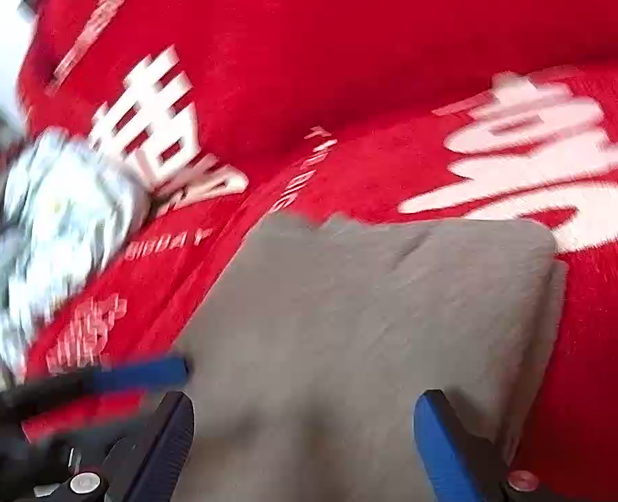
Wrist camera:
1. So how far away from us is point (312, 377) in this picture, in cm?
Around 16.3 cm.
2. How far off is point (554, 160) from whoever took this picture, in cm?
Depth: 23.9 cm.
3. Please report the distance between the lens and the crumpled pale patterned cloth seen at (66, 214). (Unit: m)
It's roughly 0.697 m from the lens.
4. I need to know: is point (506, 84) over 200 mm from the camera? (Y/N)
Y
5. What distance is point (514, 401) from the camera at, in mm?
Roughly 126 mm from the viewpoint.
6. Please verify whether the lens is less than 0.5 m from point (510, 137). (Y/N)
Y
